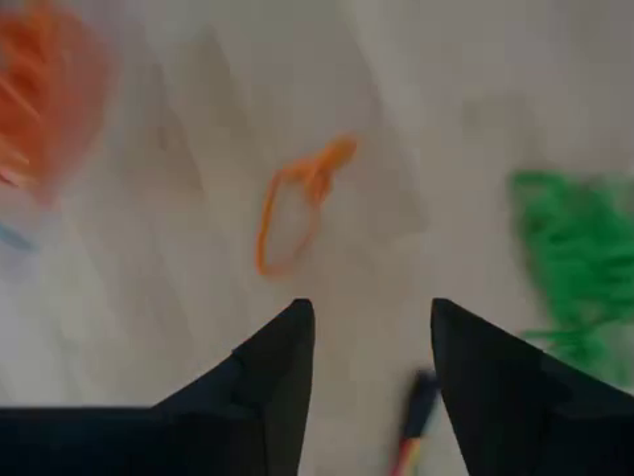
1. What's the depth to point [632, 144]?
0.265 metres
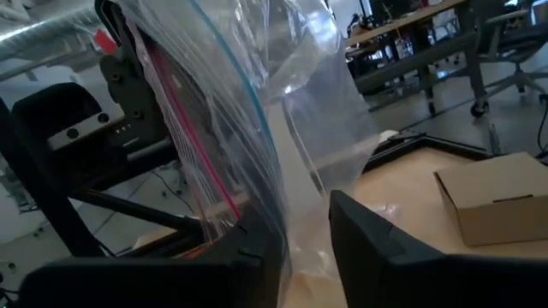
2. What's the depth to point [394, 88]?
2.451 metres
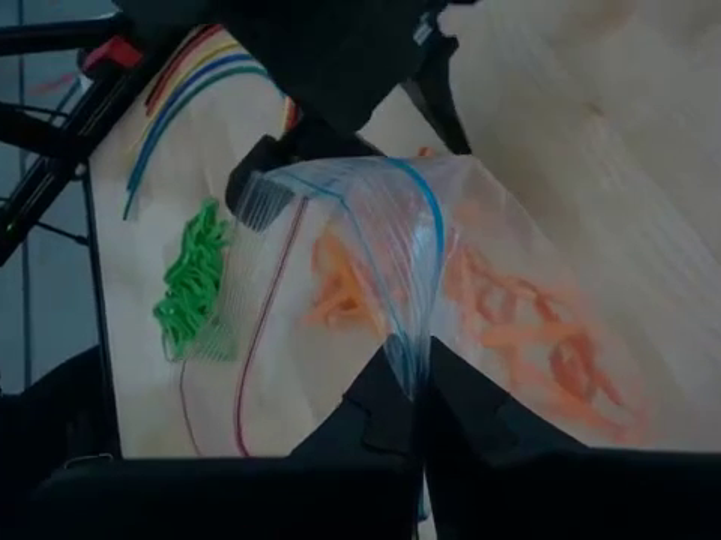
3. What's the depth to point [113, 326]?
0.530 metres
